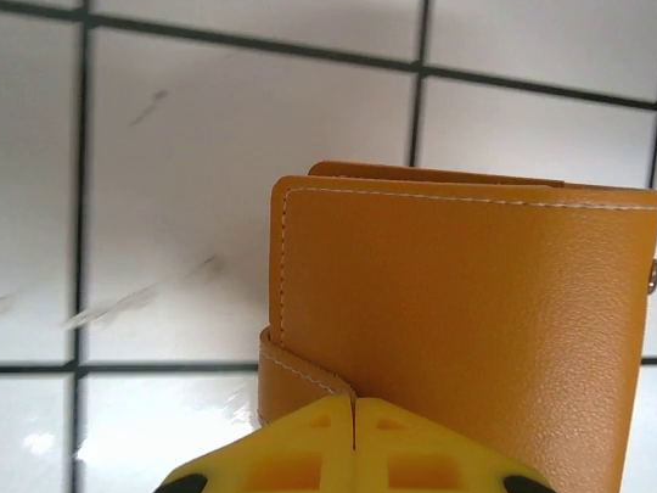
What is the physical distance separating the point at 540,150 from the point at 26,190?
0.538ft

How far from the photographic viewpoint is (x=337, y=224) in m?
0.10

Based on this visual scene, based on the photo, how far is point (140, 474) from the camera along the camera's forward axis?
15.2cm

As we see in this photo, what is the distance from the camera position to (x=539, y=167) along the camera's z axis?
169 millimetres

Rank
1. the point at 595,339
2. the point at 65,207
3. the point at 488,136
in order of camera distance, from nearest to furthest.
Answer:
the point at 595,339 < the point at 65,207 < the point at 488,136

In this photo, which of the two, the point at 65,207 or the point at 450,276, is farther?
the point at 65,207

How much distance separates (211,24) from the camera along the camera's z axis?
0.463 ft

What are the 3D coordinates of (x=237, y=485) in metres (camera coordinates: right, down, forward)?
(-0.012, 0.032, 0.064)

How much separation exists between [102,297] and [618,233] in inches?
5.26

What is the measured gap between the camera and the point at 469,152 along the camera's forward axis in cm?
16.2

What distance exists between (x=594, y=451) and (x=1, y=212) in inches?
6.15

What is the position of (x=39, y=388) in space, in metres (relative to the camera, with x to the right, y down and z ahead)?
(-0.084, 0.042, 0.143)

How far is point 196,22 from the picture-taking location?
140 millimetres

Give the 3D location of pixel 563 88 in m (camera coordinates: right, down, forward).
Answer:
(0.084, -0.056, 0.167)

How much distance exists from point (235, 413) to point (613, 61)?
0.595 ft

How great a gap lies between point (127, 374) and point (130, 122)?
0.246ft

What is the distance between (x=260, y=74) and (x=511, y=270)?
0.323ft

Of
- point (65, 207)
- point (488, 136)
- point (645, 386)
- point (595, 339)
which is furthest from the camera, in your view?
point (645, 386)

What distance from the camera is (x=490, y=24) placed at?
15.9cm

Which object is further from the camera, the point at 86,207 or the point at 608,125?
the point at 608,125

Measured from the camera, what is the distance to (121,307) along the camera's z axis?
0.14m

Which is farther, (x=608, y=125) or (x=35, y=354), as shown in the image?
(x=608, y=125)

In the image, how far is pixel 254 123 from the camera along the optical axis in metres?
0.15
